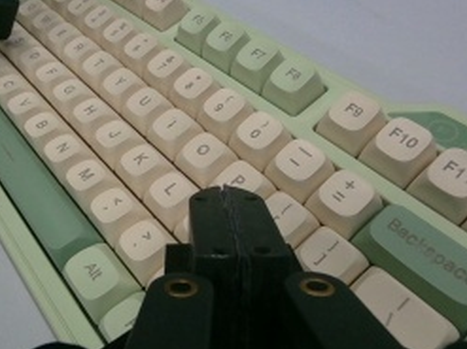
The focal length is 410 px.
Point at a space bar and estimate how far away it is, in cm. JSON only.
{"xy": [61, 227], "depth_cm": 14.3}
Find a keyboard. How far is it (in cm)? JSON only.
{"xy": [138, 102], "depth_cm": 17.0}
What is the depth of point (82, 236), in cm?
14.0
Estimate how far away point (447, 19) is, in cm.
22.0
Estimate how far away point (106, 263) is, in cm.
13.2
